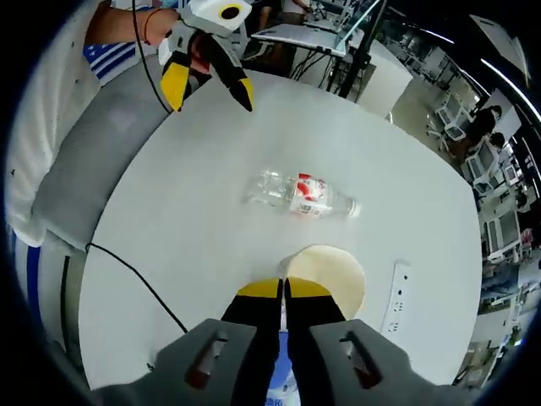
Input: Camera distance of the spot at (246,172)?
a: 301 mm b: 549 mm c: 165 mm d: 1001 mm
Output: a
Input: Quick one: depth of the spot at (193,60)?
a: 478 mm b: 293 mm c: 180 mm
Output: c
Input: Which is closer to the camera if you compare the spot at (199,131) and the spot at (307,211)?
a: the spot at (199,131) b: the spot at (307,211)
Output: b
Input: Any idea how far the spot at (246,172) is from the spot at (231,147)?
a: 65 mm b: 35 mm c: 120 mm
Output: a
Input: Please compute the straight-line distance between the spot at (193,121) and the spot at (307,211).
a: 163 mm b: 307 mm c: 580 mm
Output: b
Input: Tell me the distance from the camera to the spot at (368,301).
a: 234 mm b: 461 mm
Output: a
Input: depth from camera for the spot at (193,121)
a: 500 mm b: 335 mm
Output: b
